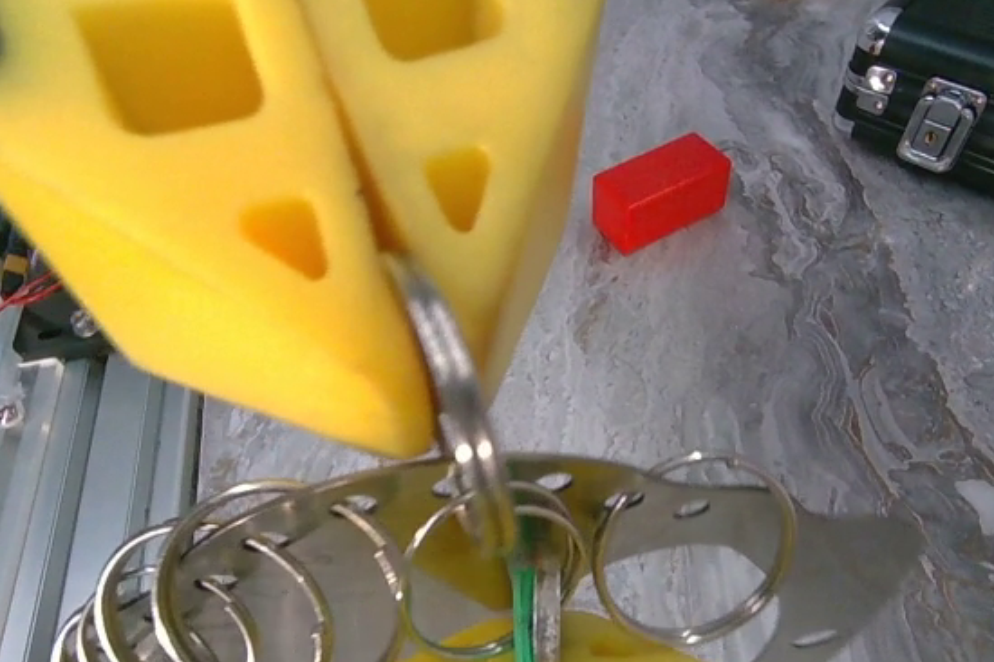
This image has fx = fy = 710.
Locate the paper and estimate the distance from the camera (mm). not in the image
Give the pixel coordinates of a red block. (660, 189)
